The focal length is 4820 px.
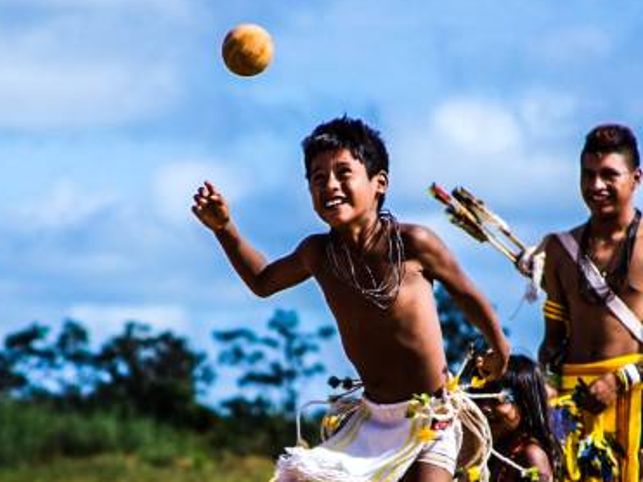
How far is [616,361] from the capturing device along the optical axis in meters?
17.6

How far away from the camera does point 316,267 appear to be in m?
17.1

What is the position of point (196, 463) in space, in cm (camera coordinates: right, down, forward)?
(-177, 315, 6818)

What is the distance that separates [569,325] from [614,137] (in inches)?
29.4

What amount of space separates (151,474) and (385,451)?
47.2m

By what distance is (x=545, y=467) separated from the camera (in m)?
17.1

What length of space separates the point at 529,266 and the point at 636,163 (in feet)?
1.97

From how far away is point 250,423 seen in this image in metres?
77.6

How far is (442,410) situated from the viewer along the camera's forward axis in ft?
55.0

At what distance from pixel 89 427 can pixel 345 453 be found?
5504 centimetres

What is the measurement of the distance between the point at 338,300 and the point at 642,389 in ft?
4.46

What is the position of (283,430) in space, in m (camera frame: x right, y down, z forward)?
(-0.60, 2.98, 75.73)

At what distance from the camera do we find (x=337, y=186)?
16.7 metres

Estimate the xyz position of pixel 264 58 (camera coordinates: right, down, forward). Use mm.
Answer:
(-218, -695, 18363)

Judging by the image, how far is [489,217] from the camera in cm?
1763

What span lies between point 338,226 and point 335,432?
967 millimetres

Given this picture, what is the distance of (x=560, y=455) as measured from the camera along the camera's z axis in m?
17.6

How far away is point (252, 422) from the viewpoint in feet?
255
